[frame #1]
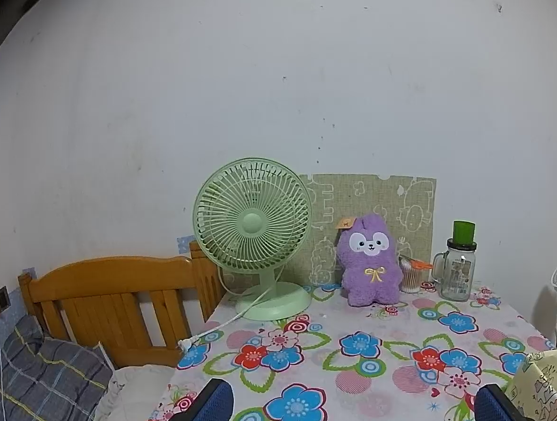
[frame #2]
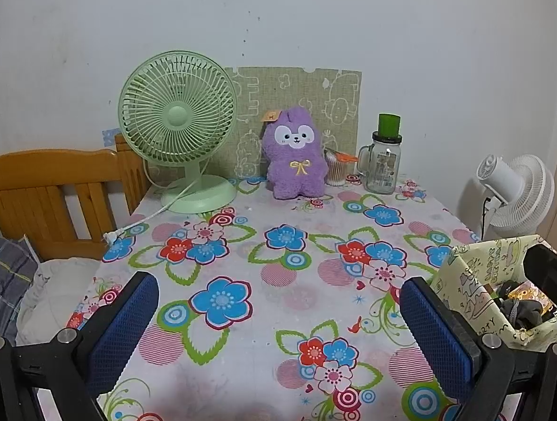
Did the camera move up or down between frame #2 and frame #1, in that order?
up

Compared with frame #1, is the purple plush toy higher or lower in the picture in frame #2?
higher

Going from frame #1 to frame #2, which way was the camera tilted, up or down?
down

